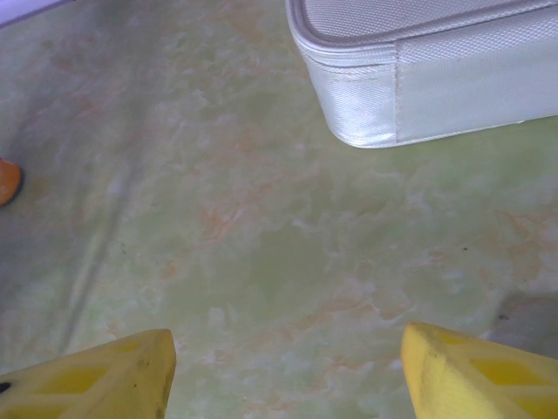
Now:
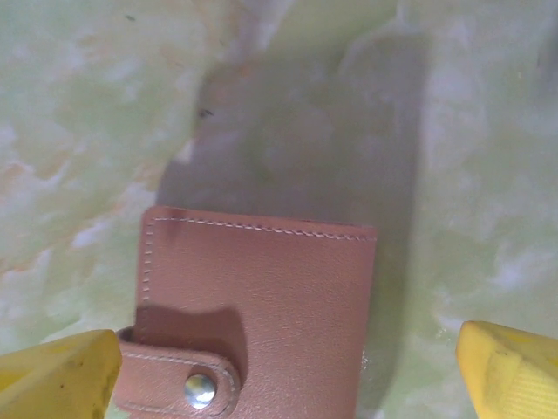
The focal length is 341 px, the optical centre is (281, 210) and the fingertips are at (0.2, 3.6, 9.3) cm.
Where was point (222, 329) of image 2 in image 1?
out of view
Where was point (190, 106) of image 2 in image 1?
[493, 310]
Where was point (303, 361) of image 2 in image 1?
out of view
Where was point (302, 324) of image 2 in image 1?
out of view
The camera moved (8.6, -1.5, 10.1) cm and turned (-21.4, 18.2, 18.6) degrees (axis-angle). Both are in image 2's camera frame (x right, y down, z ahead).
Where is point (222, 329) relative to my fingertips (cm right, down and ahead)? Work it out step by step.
Match in image 1: out of view, so can't triangulate
Depth by eye ≈ 10.2 cm
Right of the camera = (x - centre x) * depth / focal length = (222 - 281) * 10.2 / 341 = -1.8 cm
Down from the camera = (y - centre y) * depth / focal length = (329 - 210) * 10.2 / 341 = 3.6 cm
Offset = (right, down, depth) - fingertips = (-1.8, 3.6, 10.2) - (0.2, 3.6, 9.3) = (-2.0, 0.0, 0.9) cm
If I closed now, would that point be between the fingertips? maybe
